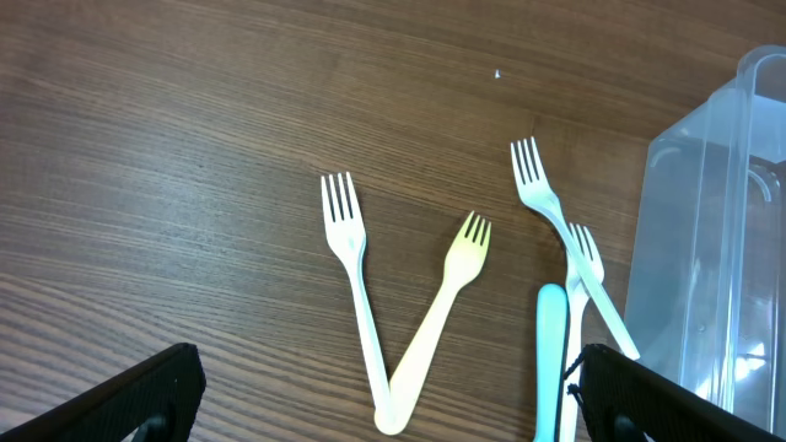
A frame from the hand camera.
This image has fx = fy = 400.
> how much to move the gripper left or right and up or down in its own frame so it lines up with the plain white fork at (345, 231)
Move the gripper 3 centimeters to the left and 5 centimeters down.
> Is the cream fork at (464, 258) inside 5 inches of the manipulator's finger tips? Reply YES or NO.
NO
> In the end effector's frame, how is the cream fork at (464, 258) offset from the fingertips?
Measured from the fingertips in the tool frame, the cream fork at (464, 258) lies 5 centimeters to the right, 7 centimeters down and 17 centimeters forward.
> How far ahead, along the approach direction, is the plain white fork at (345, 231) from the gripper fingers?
17 centimeters.
